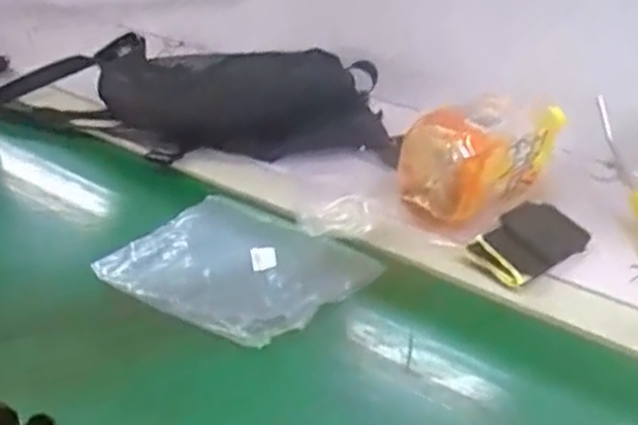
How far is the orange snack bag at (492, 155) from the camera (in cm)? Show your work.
Edge pixels: (400, 195), (560, 107)
True size ≈ 17.4 cm
Size in the image = √((560 - 400)² + (195 - 107)²) = 183 px
Focal length ≈ 710 px
Distance from the camera = focal length × true size / size in the image = 710 × 17.4 / 183 = 67.5 cm
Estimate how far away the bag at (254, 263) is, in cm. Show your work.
Edge pixels: (91, 266), (382, 272)
True size ≈ 25.3 cm
Size in the image = √((382 - 91)² + (272 - 266)²) = 291 px
Distance from the camera = focal length × true size / size in the image = 710 × 25.3 / 291 = 61.7 cm
